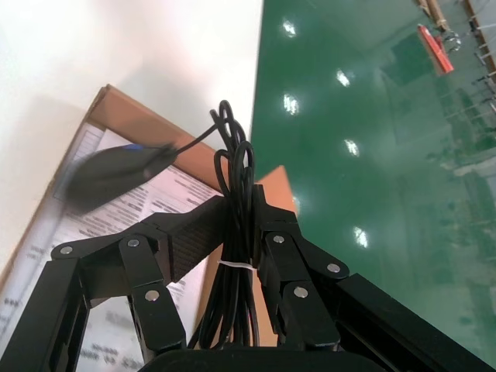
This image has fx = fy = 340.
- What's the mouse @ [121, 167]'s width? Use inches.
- Around 1.5 inches
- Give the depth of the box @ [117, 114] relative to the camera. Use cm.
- Around 27.2 centimeters
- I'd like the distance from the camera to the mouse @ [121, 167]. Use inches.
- Around 10.4 inches
